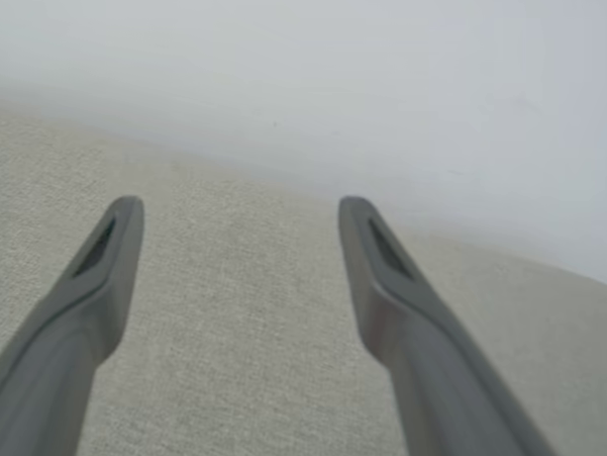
sensor-to-pixel column 327, row 445 distance (inches)	10.9
sensor-to-pixel column 378, row 287 distance (inches)	3.3
sensor-to-pixel column 544, row 383 distance (inches)	13.8
sensor-to-pixel column 480, row 116 distance (inches)	20.8
sensor-to-pixel column 413, row 312 distance (inches)	3.2
sensor-to-pixel column 285, row 298 distance (inches)	13.4
lens-to-pixel column 62, row 353 distance (inches)	2.7
